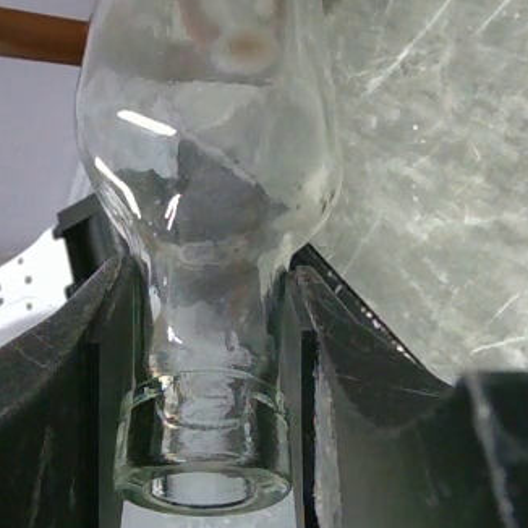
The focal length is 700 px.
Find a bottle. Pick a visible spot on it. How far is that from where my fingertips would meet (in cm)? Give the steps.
Where the fingertips would meet: at (216, 279), depth ~ 14.9 cm
Bottle: at (204, 109), depth ~ 13.9 cm
Ahead = object depth - fingertip depth = 13.9 - 14.9 = -1.0 cm
Right of the fingertips ~ -0.2 cm
Down from the fingertips ~ -3.5 cm
Total distance = sqrt(ahead**2 + right**2 + down**2) = sqrt((-1.0)**2 + (-0.2)**2 + (-3.5)**2) = 3.6 cm
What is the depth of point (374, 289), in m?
0.47
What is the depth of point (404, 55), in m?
0.45
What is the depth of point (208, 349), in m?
0.13
